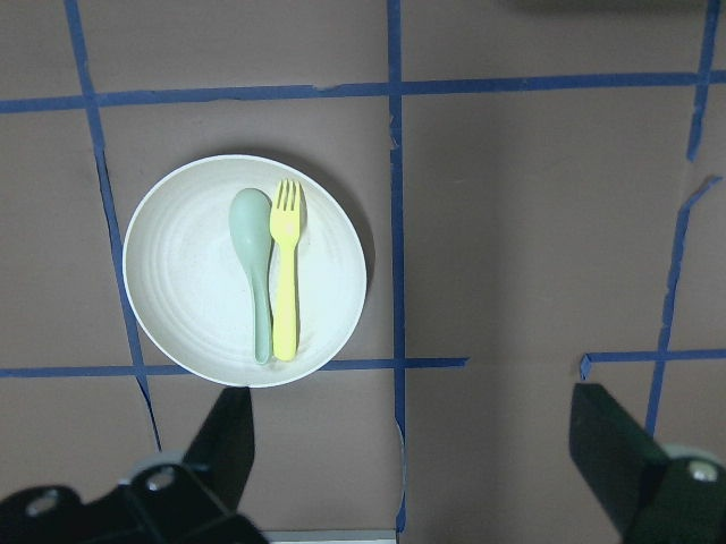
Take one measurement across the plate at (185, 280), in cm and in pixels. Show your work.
Real span ≈ 19.7 cm
Edges: (123, 271), (365, 271)
Apparent span = 365 - 123 = 242 px
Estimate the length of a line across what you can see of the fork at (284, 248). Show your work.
Real span ≈ 15.5 cm
Edges: (281, 359), (286, 179)
Apparent span = sqrt((286 - 281)^2 + (359 - 179)^2) = 180 px
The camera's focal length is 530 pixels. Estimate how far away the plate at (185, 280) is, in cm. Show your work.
Distance = focal length * real span / apparent span = 530 * 19.7 / 242 = 43.1 cm
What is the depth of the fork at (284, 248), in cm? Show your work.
Distance = focal length * real span / apparent span = 530 * 15.5 / 180 = 45.6 cm
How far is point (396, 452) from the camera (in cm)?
51.3
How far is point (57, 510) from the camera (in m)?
0.091
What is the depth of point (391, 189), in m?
0.436
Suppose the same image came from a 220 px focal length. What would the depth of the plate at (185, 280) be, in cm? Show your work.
Distance = focal length * real span / apparent span = 220 * 19.7 / 242 = 17.9 cm
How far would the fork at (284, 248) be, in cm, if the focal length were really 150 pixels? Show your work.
Distance = focal length * real span / apparent span = 150 * 15.5 / 180 = 12.9 cm
